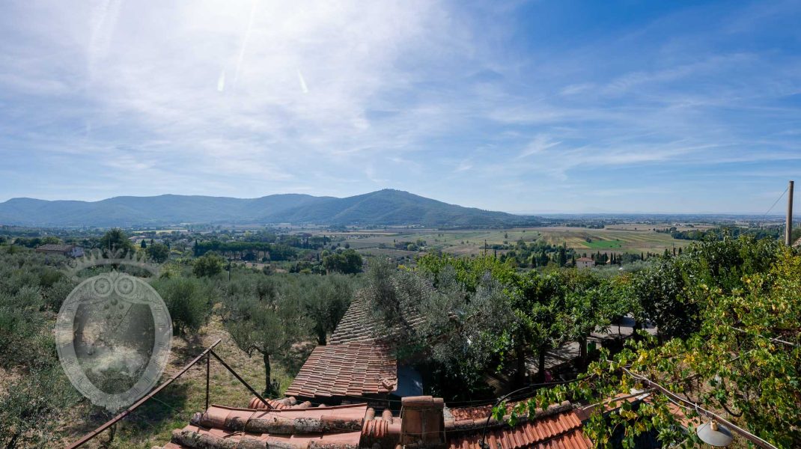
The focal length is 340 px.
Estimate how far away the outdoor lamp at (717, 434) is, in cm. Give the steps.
Opposite edges: (697, 426), (730, 444)
Actual size ~ 33.1 cm
Size in pixels = sqrt((730 - 697)**2 + (444 - 426)**2) = 38 px
Distance from the camera = focal length * actual size / size in pixels = 340 * 33.1 / 38 = 296.2 cm
